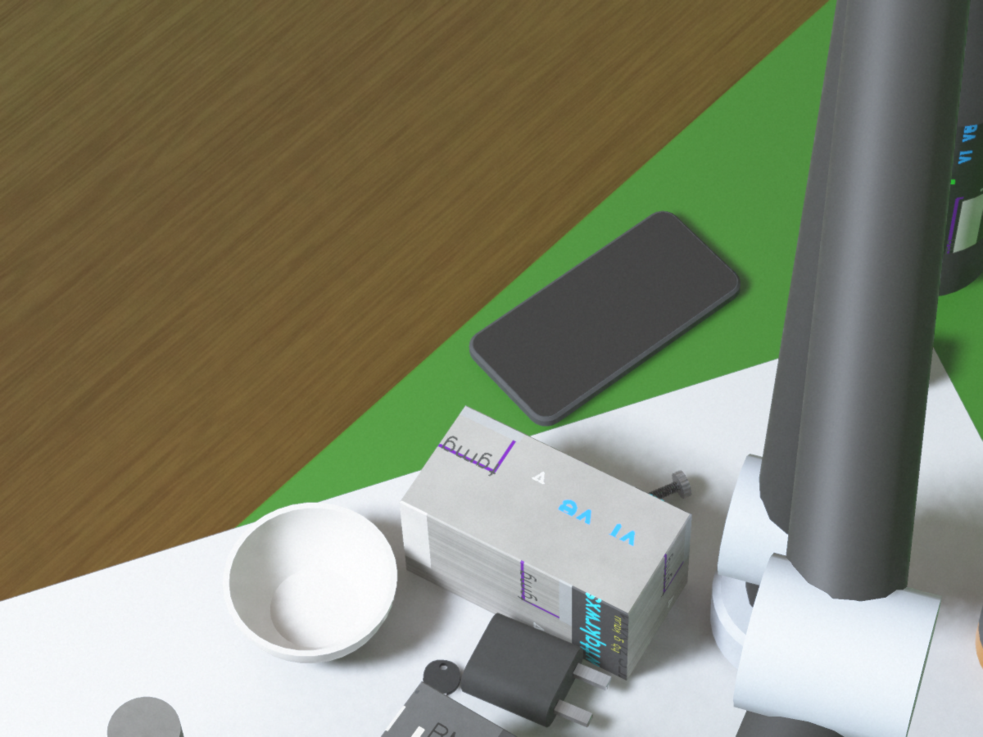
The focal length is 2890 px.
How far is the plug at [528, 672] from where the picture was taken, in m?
The depth is 1.41 m.
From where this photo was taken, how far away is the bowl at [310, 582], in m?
Roughly 1.46 m from the viewpoint.
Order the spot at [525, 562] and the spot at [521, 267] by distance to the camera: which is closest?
The spot at [525, 562], I think.
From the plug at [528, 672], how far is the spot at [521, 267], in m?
They're about 1.01 m apart.
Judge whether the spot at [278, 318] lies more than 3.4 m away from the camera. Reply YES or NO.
NO
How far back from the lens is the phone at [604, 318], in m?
I'd estimate 1.54 m.
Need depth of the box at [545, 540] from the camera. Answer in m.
Roughly 1.40 m.
